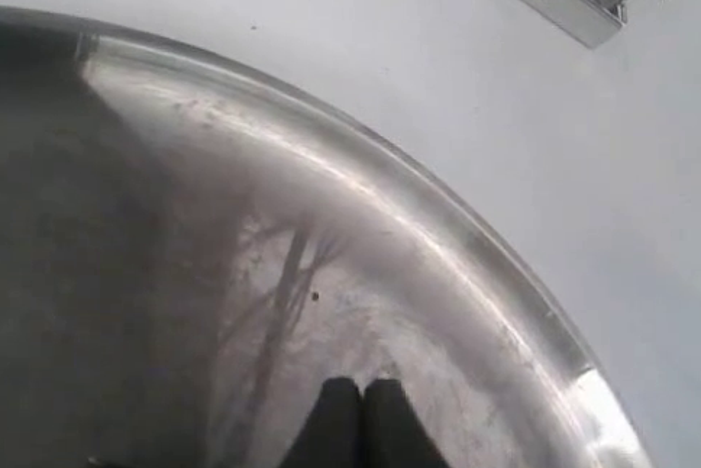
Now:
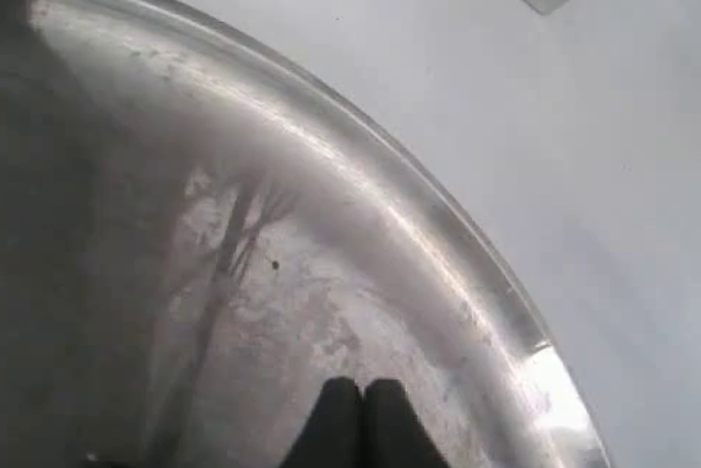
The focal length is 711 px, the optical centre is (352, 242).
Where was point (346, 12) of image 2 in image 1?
[395, 60]
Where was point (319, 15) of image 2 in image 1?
[369, 64]
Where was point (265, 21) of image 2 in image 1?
[319, 73]
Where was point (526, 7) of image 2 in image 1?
[573, 42]
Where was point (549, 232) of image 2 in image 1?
[602, 264]
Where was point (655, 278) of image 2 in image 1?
out of view
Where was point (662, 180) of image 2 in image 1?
out of view
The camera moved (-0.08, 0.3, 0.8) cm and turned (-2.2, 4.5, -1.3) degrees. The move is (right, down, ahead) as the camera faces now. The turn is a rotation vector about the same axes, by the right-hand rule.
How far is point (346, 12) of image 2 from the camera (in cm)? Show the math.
Same point in image 1: (395, 60)
Lens distortion: small
Without the rotation = (395, 60) rotated by (2.2, -4.5, 1.3) degrees = (344, 31)
Shift in y = 31 - 12 = 19 px
Pixels from centre = 31 - 242 = -211 px
Depth = (focal length · move down - pixels from centre · move ahead) / shift = (711 · 0.3 - (-211) · 0.8) / 19 = (213.3 - (-168.8)) / 19 = 382.1 / 19 = 20.1 cm
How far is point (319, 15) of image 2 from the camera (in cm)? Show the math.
Same point in image 1: (369, 64)
Lens distortion: small
Without the rotation = (369, 64) rotated by (2.2, -4.5, 1.3) degrees = (317, 34)
Shift in y = 34 - 15 = 19 px
Pixels from centre = 34 - 242 = -208 px
Depth = (focal length · move down - pixels from centre · move ahead) / shift = (711 · 0.3 - (-208) · 0.8) / 19 = (213.3 - (-166.4)) / 19 = 379.7 / 19 = 20.0 cm
